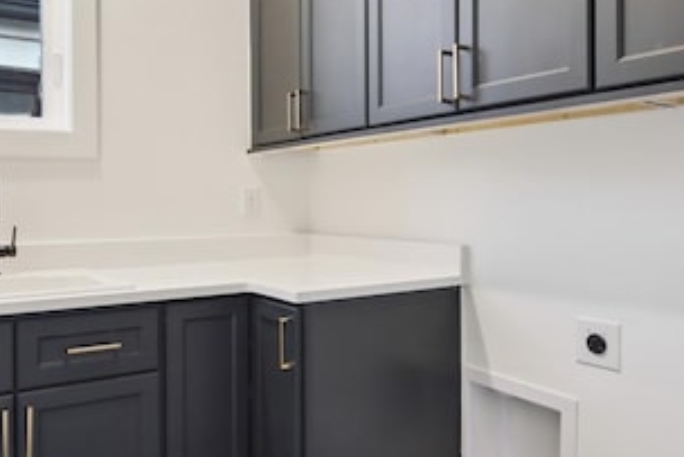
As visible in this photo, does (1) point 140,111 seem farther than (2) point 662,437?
Yes

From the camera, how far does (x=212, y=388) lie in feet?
6.38

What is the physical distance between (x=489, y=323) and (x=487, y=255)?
210 millimetres

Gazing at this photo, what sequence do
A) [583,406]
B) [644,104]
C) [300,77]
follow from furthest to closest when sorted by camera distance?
[300,77] → [583,406] → [644,104]

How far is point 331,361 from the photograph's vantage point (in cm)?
185

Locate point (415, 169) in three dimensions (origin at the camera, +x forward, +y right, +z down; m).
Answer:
(2.33, 0.25, -0.21)

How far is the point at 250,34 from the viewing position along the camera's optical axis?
2.62 metres

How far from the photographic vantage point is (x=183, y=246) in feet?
8.08

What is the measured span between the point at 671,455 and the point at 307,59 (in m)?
1.59

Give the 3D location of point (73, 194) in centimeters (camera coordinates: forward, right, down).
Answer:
(223, -94, -12)

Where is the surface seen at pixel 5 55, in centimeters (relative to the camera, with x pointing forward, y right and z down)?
(220, -117, -60)

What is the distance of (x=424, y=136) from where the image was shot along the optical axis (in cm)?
225

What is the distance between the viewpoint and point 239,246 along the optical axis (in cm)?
261

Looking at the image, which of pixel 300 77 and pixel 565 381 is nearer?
pixel 565 381

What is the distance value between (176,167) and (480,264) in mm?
1179

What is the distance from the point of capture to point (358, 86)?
2041 mm

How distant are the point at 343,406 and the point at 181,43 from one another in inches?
58.4

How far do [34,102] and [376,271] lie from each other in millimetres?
1340

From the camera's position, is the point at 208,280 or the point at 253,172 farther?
the point at 253,172

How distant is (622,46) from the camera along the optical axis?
4.46 ft

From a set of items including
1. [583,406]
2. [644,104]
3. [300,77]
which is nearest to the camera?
[644,104]

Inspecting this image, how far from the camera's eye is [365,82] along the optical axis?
2.01 m

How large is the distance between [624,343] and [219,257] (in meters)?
1.48
